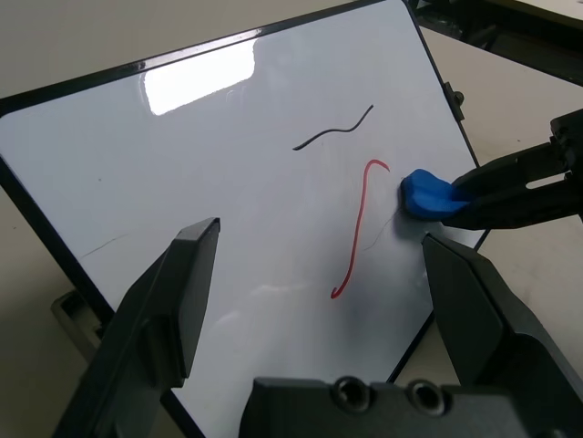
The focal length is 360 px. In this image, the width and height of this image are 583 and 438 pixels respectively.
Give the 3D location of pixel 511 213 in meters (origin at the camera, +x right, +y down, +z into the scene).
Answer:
(0.130, -0.005, 0.211)

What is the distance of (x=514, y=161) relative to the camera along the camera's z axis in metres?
0.225

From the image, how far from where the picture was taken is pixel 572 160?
0.193 metres

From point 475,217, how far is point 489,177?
30mm

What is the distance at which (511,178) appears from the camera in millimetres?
227

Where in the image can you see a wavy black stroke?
(314, 138)

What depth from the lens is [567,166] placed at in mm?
198

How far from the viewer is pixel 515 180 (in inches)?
8.92

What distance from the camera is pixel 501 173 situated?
9.00 inches

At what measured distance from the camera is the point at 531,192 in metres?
0.205

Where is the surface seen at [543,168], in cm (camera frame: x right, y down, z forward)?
(15.3, -3.2, 21.8)

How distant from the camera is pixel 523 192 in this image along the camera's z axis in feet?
0.682
